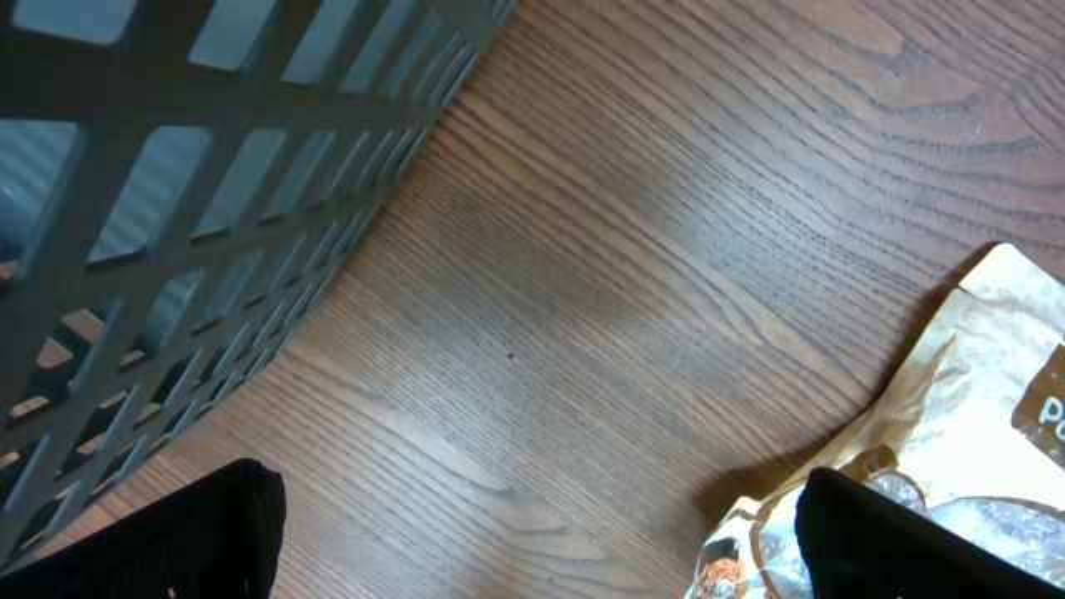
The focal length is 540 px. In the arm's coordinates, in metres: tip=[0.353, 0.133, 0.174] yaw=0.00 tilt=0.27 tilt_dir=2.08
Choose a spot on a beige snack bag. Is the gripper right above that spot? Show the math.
Beige snack bag: at (952, 446)
Spot straight below the gripper: (581, 289)
Error right in the image ~ 0.164 m
Error up in the image ~ -0.057 m
Image right, in the arm's axes = (cos(yaw), sin(yaw)) = (cos(0.00), sin(0.00)) = (1.000, 0.000)
Image up, in the arm's axes = (-sin(yaw), cos(yaw)) = (0.000, 1.000)
Move = error right * image right + error up * image up = 0.164 * (1.000, 0.000) + (-0.057) * (0.000, 1.000) = (0.164, -0.057) m
Target = tip + move = (0.353, 0.133) + (0.164, -0.057) = (0.517, 0.076) m
Length of the move = sqrt(0.164**2 + (-0.057)**2) = 0.174 m
Lined up (within 0.02 m)? 0.174 >= 0.02, so no
